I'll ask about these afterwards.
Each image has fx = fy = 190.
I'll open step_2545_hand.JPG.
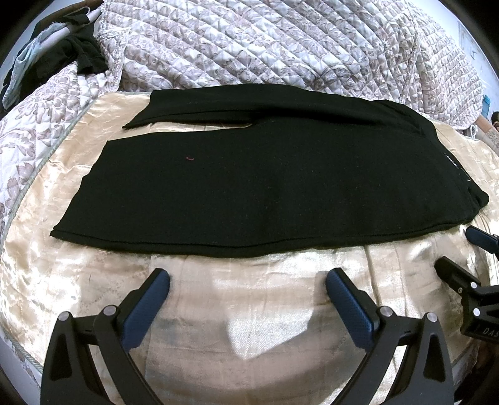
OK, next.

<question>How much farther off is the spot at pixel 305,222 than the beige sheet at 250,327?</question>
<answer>It's 3.1 cm farther away.</answer>
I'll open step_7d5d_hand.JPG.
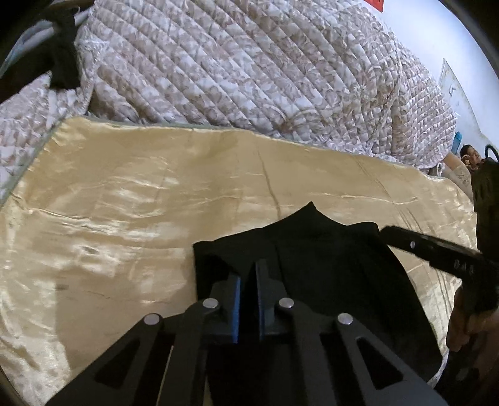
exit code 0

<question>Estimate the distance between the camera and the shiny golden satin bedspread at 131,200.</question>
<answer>It's about 19.5 cm away.</answer>
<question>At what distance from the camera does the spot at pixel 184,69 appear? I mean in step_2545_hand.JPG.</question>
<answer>Roughly 30.9 cm from the viewpoint.</answer>
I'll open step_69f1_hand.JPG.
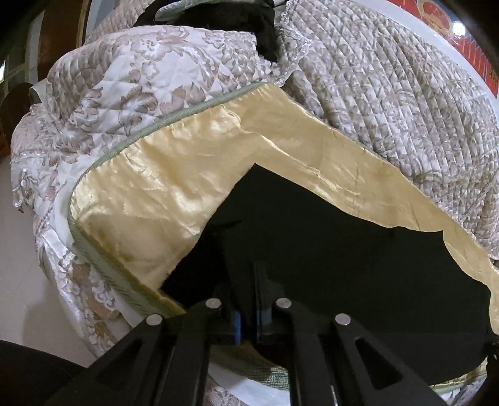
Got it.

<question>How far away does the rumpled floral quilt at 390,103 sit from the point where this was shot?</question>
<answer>It's 32.8 cm away.</answer>
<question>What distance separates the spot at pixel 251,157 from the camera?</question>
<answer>21.2 cm, roughly.</answer>
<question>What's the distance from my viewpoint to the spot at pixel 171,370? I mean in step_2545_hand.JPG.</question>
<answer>Roughly 7.0 cm from the viewpoint.</answer>
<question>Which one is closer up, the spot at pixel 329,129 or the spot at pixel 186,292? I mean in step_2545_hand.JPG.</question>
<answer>Looks like the spot at pixel 186,292.</answer>
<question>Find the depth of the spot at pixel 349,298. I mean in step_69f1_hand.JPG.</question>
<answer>Close to 12.7 cm.</answer>
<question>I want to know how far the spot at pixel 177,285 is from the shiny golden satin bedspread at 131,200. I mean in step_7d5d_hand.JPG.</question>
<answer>Best guess: 12.0 cm.</answer>
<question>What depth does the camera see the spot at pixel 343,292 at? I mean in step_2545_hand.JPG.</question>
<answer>Depth: 8.3 cm.</answer>
